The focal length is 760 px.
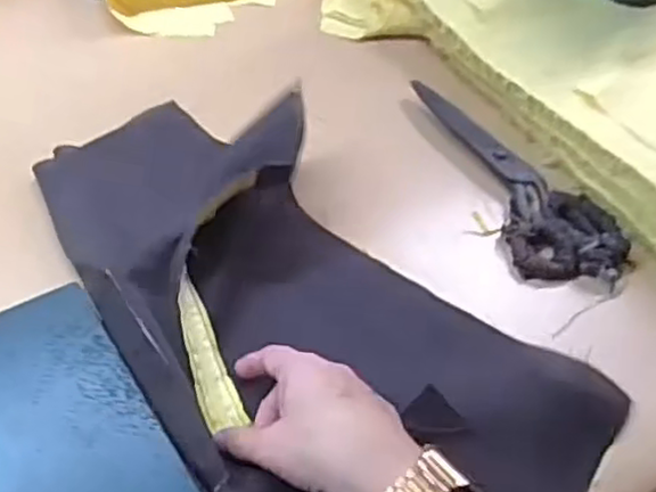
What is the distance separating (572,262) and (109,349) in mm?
342

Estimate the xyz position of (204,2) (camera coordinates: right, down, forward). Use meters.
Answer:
(-0.126, -0.242, 0.763)

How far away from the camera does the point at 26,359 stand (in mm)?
466

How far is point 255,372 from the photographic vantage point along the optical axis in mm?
488

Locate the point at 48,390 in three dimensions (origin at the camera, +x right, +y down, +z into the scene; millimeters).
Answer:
(-174, 90, 450)

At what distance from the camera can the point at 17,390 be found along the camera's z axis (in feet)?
1.467

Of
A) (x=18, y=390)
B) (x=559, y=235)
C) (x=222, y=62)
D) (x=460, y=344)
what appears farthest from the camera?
(x=222, y=62)

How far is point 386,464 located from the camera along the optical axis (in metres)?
0.389

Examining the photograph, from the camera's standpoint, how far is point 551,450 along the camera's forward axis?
50.4 centimetres

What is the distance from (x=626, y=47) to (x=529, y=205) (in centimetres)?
18.5

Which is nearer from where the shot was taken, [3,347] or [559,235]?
[3,347]

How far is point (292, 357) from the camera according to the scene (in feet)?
1.486

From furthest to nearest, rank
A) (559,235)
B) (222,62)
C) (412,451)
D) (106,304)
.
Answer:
(222,62), (559,235), (106,304), (412,451)

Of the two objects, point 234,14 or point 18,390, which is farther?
point 234,14

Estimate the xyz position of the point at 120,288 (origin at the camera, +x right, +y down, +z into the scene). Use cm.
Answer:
(-13.5, 2.8, 48.1)

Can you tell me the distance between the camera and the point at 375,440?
400 millimetres

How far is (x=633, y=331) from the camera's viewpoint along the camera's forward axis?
1.874 feet

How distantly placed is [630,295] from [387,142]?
0.215 m

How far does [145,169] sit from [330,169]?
154mm

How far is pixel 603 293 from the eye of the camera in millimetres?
600

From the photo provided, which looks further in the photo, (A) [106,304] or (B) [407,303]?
(B) [407,303]

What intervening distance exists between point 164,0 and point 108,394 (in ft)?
1.449

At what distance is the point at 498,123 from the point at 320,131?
158 millimetres
